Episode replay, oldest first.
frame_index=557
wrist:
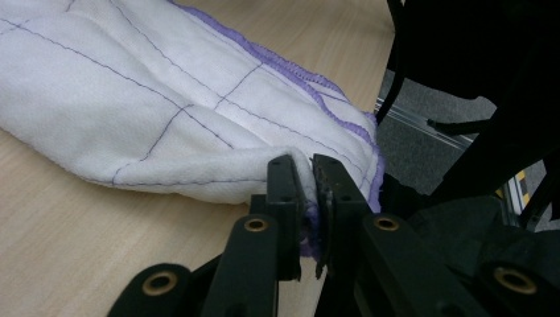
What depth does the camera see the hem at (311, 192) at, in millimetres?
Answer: Roughly 94 mm.
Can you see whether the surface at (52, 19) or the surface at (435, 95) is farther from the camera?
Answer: The surface at (435, 95).
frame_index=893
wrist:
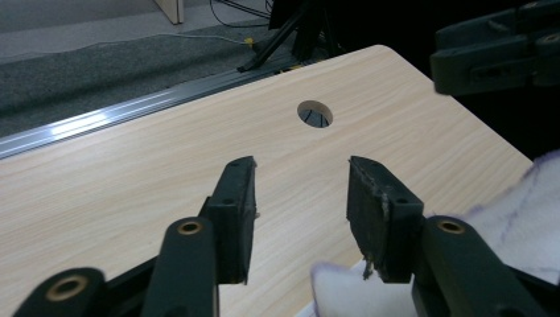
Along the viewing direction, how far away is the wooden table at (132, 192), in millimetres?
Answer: Roughly 268 mm.
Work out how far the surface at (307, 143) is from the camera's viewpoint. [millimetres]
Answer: Roughly 348 mm.
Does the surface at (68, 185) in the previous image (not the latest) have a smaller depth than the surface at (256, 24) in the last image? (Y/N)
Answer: Y.
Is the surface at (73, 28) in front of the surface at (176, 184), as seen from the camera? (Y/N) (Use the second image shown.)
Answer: N.
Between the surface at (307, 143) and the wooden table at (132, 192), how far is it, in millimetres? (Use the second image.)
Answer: Roughly 195 mm.
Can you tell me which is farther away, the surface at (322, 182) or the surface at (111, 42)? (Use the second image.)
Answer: The surface at (111, 42).
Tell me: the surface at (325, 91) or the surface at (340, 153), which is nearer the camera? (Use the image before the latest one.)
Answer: The surface at (340, 153).
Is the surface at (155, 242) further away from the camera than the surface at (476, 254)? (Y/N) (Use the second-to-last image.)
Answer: N.
